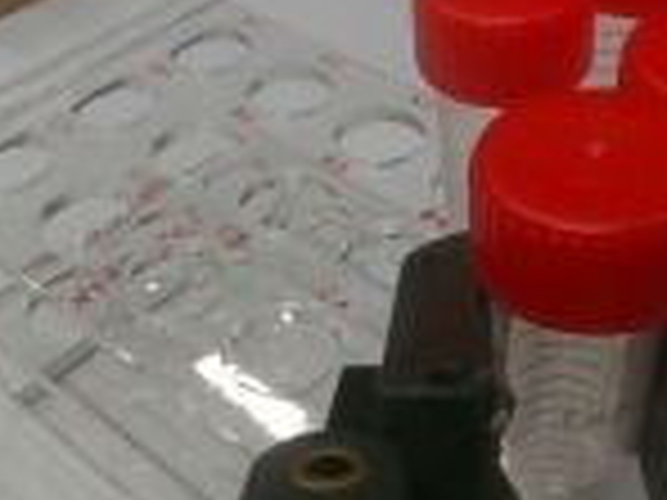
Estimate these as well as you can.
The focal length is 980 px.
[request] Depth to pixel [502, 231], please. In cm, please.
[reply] That's 6.6 cm.
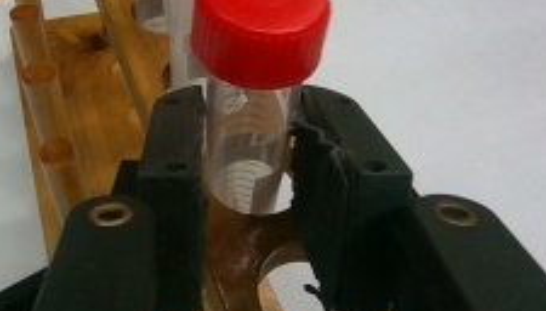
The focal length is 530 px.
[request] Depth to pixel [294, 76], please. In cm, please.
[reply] That's 7.4 cm.
